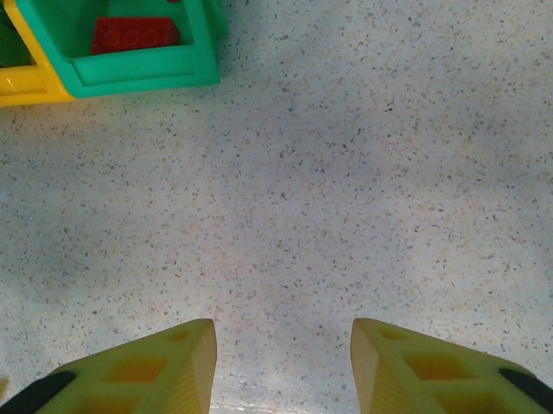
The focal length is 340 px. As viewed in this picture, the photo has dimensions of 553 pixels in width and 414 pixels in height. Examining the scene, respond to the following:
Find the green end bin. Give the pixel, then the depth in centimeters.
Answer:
(138, 75), 24.7 centimeters

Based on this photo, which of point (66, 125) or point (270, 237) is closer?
point (270, 237)

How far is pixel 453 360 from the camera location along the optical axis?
0.07 meters

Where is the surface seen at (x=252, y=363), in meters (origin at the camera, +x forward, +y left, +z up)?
(0.250, 0.019, -0.114)

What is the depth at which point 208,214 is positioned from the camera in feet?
0.88

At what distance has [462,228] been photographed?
235 mm

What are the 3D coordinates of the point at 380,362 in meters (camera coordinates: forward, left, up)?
(0.068, -0.021, -0.031)

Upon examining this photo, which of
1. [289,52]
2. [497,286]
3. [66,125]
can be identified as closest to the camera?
[497,286]

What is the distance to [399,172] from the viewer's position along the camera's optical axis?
9.68 inches

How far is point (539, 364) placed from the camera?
219 mm

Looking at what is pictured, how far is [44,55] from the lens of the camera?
24.0cm

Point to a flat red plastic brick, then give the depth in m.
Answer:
(136, 34), 0.264 m

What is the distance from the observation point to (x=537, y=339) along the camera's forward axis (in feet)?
0.72

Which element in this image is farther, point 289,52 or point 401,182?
point 289,52

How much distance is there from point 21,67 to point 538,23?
383 mm

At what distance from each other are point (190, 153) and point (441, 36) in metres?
0.21

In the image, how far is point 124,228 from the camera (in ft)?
0.91

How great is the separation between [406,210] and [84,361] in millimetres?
221

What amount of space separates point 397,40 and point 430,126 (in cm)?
7.2
